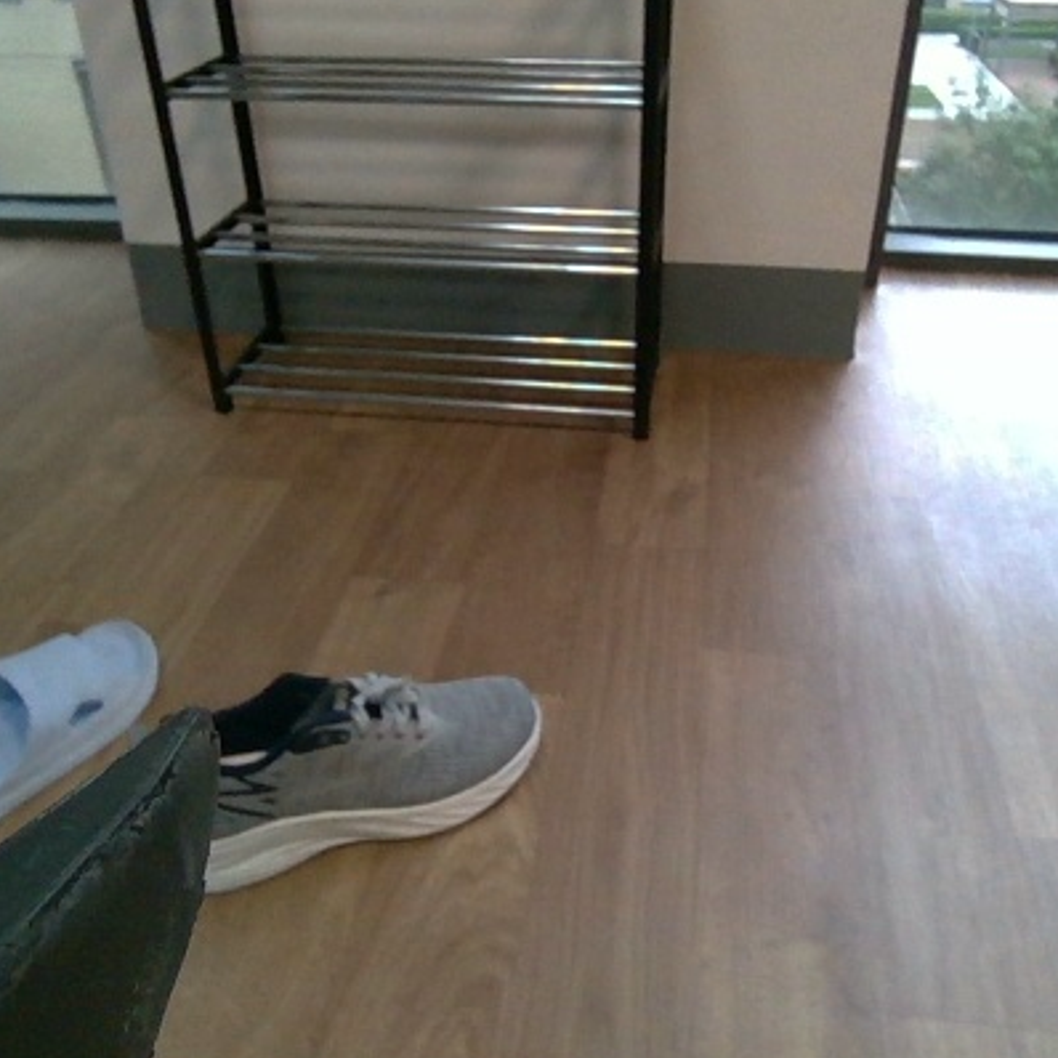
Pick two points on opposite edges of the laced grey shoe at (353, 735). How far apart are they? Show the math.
Actual size ≈ 11.0 cm
Edges: (338, 680), (383, 839)
Size in the image = sqrt((383 - 338)^2 + (839 - 680)^2) = 165 px
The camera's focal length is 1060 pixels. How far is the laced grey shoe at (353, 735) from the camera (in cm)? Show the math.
Distance = focal length * actual size / size in the image = 1060 * 11.0 / 165 = 70.7 cm
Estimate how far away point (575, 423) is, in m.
1.226
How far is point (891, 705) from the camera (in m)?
0.822
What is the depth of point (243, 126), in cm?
135.7
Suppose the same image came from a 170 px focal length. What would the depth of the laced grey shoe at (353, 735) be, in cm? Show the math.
Distance = focal length * actual size / size in the image = 170 * 11.0 / 165 = 11.3 cm
